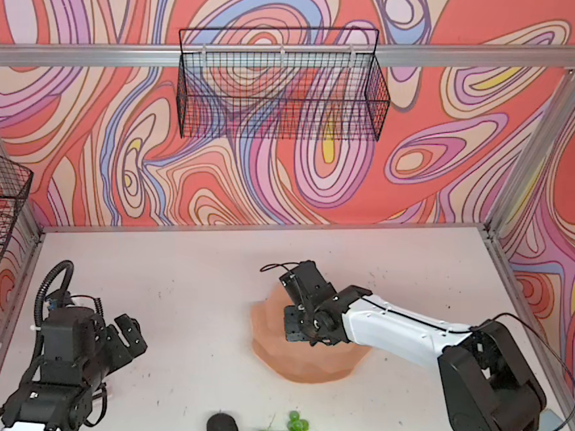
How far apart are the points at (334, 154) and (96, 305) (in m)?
0.689
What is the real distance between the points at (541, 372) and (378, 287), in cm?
36.9
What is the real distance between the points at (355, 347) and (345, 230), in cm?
39.8
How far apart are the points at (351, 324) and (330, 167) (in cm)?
57.6
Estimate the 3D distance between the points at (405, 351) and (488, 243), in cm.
78.0
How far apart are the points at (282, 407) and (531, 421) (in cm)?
46.6
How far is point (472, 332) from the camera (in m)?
0.560
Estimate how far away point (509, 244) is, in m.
1.238
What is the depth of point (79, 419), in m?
0.565
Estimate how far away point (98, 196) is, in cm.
119.8
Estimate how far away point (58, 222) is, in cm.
125.8
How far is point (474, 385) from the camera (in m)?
0.517
